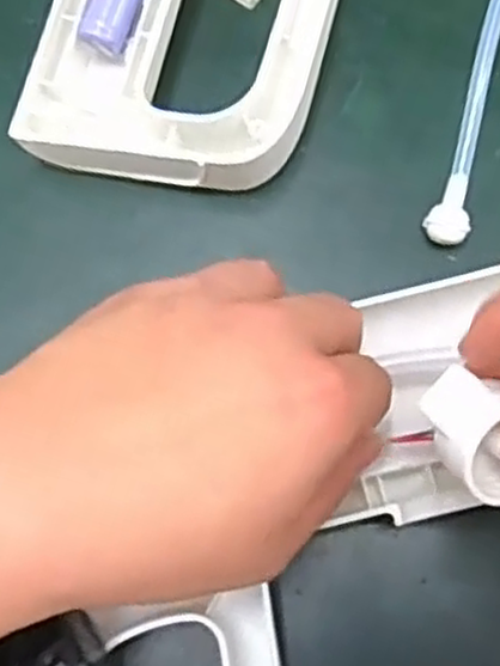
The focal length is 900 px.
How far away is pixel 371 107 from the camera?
12.06 inches

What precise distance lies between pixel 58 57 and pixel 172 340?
0.133 m

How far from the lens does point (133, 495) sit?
187 millimetres

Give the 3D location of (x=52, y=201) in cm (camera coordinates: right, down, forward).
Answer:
(-6.6, -4.4, 30.7)

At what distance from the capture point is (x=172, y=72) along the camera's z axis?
30.9 centimetres

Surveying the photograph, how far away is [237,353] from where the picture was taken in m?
0.205

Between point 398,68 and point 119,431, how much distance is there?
180mm

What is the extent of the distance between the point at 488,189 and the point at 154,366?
14.6 cm

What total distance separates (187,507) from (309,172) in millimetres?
148

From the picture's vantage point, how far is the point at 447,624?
0.893ft

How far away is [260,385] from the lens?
0.660ft

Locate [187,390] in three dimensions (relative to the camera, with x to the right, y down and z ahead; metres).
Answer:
(-0.014, 0.013, 0.200)

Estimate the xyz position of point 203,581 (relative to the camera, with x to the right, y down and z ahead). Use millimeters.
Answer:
(-10, 55, 201)

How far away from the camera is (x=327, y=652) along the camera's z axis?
0.274m

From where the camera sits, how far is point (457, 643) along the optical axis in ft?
0.888

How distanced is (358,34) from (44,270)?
0.137m

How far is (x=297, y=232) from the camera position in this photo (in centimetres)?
29.7
